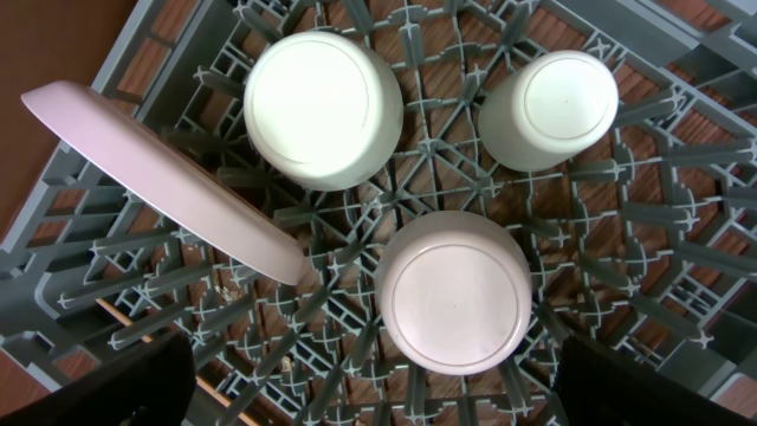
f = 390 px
Find the gripper displacement, left-right and up-down in the camera view, that aligns it with the cup at [550, 108]. (Unit: cm) No need to be exact. Jog 10 centimeters to the right and 3 centimeters up.
Along the approach axis only, how far from the fingertips to the cup at [550, 108] in cm? No need to be exact. Estimated 15 centimeters.
